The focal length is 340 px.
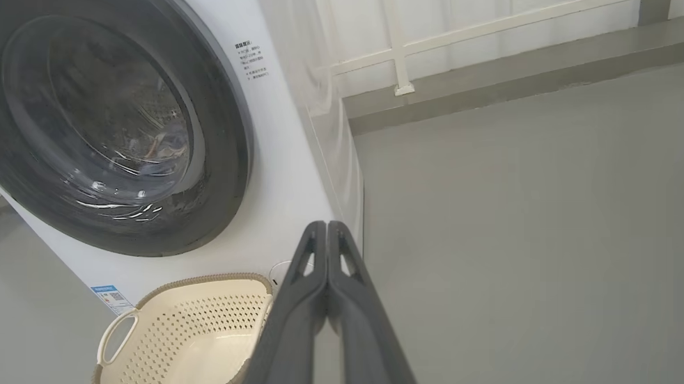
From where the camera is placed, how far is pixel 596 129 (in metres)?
0.85

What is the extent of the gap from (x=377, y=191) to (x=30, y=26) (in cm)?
73.7

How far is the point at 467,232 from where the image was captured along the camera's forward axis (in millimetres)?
687

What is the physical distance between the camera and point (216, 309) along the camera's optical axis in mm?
615

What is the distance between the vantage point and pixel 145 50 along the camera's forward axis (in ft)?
1.24

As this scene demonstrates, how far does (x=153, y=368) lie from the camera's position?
577 mm

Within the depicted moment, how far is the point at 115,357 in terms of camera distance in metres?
0.52

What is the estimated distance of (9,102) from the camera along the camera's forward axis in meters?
0.45

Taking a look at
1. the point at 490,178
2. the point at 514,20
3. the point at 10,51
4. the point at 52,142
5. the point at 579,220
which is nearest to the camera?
the point at 10,51

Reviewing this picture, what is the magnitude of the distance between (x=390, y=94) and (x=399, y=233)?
652 mm

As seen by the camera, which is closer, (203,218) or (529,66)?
(203,218)

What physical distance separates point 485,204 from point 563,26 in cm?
87.0

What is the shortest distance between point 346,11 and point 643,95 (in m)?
0.87

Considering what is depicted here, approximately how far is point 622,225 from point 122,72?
2.737 feet

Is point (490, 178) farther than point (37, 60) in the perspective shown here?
Yes

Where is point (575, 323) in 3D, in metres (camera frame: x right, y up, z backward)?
(0.318, -0.179, -0.491)

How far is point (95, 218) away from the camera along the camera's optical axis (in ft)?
1.74

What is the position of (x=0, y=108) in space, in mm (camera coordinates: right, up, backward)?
(-503, 121, -443)

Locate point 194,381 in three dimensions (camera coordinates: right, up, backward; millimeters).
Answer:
(-255, -328, -580)

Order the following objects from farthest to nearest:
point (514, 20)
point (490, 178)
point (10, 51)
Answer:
1. point (514, 20)
2. point (490, 178)
3. point (10, 51)

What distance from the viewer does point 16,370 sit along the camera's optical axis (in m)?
0.70

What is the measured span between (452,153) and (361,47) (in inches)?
20.24

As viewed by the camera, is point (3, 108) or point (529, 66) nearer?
point (3, 108)
